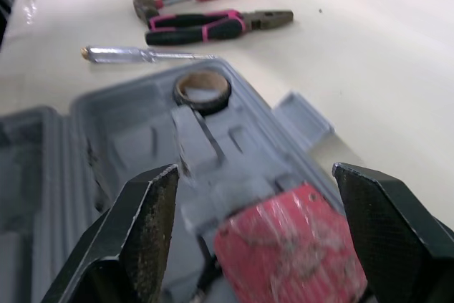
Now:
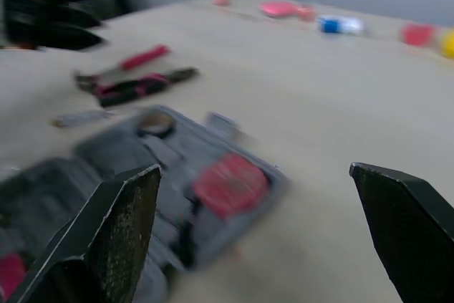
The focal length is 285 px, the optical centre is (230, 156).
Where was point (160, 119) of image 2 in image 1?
[213, 83]
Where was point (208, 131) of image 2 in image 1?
[277, 124]
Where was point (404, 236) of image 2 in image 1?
on the gripper
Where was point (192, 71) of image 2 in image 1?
[287, 17]
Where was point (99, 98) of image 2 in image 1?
[149, 32]
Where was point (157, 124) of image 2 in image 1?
[207, 89]
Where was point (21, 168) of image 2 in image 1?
[19, 108]
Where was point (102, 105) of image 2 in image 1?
[148, 43]
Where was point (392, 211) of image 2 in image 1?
on the gripper
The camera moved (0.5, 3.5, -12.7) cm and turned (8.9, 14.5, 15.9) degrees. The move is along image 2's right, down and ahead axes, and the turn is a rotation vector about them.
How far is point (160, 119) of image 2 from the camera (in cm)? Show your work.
Same point in image 1: (213, 83)
Lens distortion: small
Corrected for the turn = (213, 83) rotated by (-8.9, -14.5, -15.9) degrees = (126, 143)
Shift in x = 126 − 160 = -34 px
Pixels from centre = 126 − 230 = -104 px
Depth = (focal length × move right − pixels from centre × move ahead) ÷ shift = (285 × 0.5 − (-104) × (-12.7)) ÷ (-34) = (142.5 − 1320.8) ÷ (-34) = -1178.3 ÷ (-34) = 34.7 cm
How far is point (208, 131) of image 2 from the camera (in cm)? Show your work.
Same point in image 1: (277, 124)
Lens distortion: small
Corrected for the turn = (277, 124) rotated by (-8.9, -14.5, -15.9) degrees = (201, 167)
Shift in y = 167 − 131 = 36 px
Pixels from centre = 167 − 156 = 11 px
Depth = (focal length × move down − pixels from centre × move ahead) ÷ shift = (285 × 3.5 − 11 × (-12.7)) ÷ 36 = (997.5 − (-139.7)) ÷ 36 = 1137.2 ÷ 36 = 31.6 cm
